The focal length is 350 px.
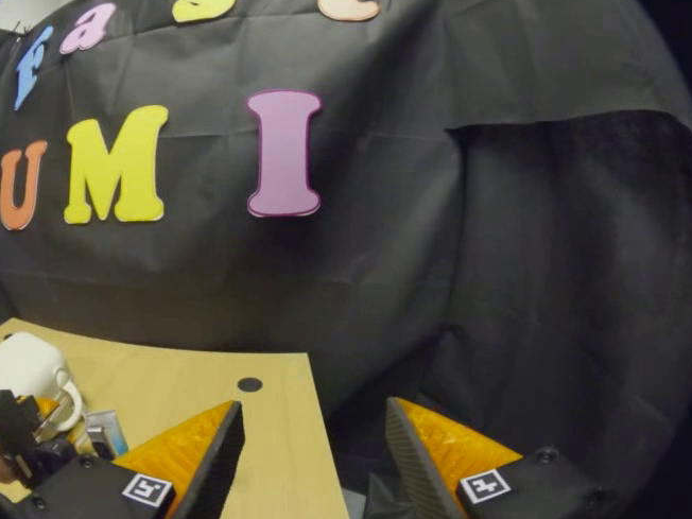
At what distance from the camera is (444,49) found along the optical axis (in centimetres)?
73.3

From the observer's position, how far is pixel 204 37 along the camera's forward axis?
608mm

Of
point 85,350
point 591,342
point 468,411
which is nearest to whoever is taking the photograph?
point 591,342

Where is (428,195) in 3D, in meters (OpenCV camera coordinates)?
(0.205, -0.176, 0.795)

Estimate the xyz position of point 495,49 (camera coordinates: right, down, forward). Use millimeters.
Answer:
(375, -566, 592)

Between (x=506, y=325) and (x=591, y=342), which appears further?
(x=506, y=325)

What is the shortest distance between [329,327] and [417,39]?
35.84 inches

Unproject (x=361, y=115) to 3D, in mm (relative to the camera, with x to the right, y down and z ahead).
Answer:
(42, -380, 714)

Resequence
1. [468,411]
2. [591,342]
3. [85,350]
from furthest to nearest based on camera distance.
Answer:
[468,411]
[85,350]
[591,342]

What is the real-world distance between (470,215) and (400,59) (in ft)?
1.642

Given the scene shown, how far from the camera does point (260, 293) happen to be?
76.0cm

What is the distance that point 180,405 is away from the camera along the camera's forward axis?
1.769 ft

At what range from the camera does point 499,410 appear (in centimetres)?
72.9

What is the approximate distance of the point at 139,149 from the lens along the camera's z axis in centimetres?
63.0

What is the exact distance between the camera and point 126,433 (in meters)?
0.421

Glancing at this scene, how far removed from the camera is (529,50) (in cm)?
50.8

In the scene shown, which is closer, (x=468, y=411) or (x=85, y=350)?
(x=85, y=350)

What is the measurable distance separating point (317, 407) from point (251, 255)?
396 millimetres

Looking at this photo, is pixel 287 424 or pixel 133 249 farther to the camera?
pixel 133 249

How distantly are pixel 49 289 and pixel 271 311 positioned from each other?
694 millimetres

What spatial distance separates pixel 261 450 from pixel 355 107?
811mm

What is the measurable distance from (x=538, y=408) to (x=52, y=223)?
1.381m

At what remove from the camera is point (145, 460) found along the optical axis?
7.8 cm
